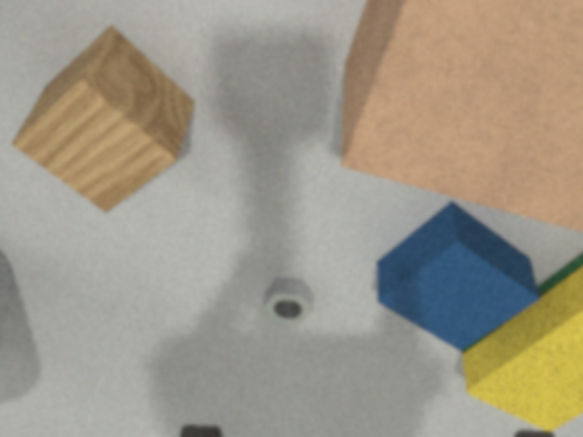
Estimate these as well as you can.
Less than 30 inches from the camera: is that where the nut at (289,308) is? True or false? -> true
How far is the sponge at (579,341) located from the nut at (289,308)? No need to be exact. -> about 5 inches
Is the sponge at (579,341) in excess of 8 inches from the lens? True or false? -> true
